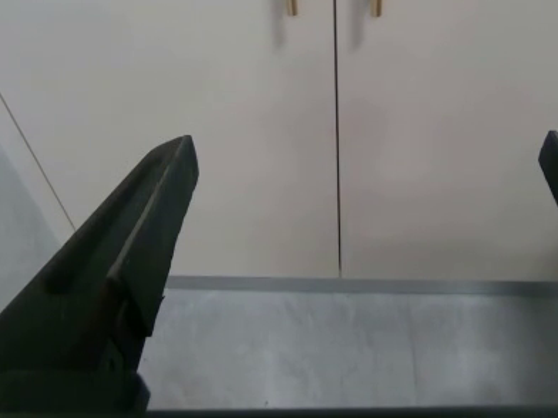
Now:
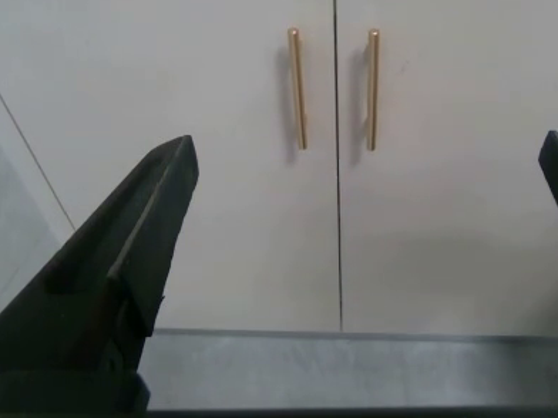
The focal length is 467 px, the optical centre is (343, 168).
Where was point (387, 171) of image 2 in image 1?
[395, 58]
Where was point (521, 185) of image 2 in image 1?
[554, 77]
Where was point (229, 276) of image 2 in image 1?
[211, 206]
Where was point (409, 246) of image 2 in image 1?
[419, 164]
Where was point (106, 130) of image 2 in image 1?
[56, 1]
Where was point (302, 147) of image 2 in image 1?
[292, 15]
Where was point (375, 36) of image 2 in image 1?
out of view
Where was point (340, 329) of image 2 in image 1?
[339, 275]
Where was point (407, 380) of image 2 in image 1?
[415, 336]
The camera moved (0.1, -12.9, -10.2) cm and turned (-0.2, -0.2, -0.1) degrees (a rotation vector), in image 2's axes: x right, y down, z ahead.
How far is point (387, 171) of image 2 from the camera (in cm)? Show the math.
In image 1: (395, 58)
Lens distortion: small
Corrected for the turn = (395, 58) rotated by (0.2, 0.2, 0.1) degrees = (397, 56)
Parallax in y = 56 − 171 = -115 px
Pixels from centre = 56 − 168 = -112 px
Depth = (focal length × move down − pixels from centre × move ahead) ÷ parallax = (467 × (-12.9) − (-112) × (-10.2)) ÷ (-115) = (-6024.3 − 1142.4) ÷ (-115) = -7166.7 ÷ (-115) = 62.3 cm
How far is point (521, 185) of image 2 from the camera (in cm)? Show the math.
In image 1: (554, 77)
Lens distortion: small
Corrected for the turn = (554, 77) rotated by (0.2, 0.2, 0.1) degrees = (556, 76)
Parallax in y = 76 − 185 = -109 px
Pixels from centre = 76 − 168 = -92 px
Depth = (focal length × move down − pixels from centre × move ahead) ÷ parallax = (467 × (-12.9) − (-92) × (-10.2)) ÷ (-109) = (-6024.3 − 938.4) ÷ (-109) = -6962.7 ÷ (-109) = 63.9 cm
